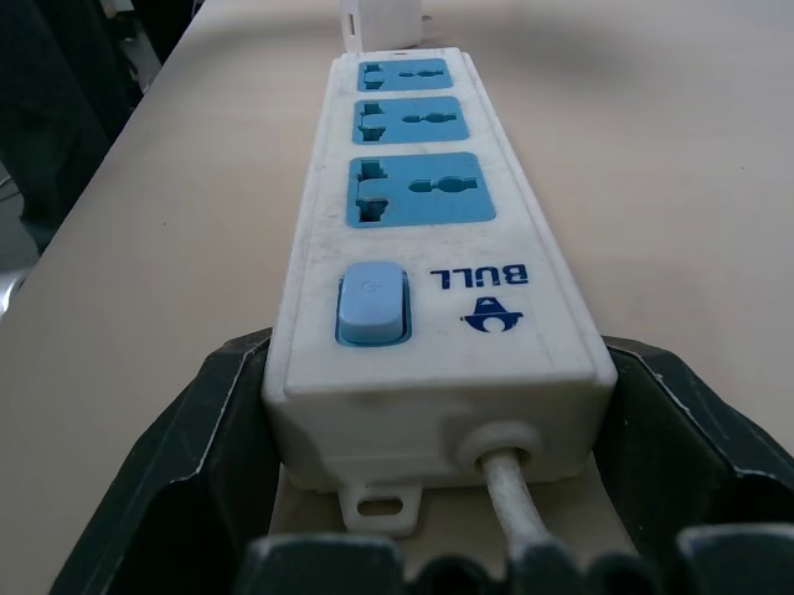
- Which would be harder to squeeze onto a nearly full shelf, the small blue switch at pixel x=370, y=315 or the charger at pixel x=439, y=358?
- the charger
- If you moved each item into the custom-cut foam slot meant for the other, which would refuse to go in, the charger at pixel x=439, y=358 or the small blue switch at pixel x=370, y=315?
- the charger
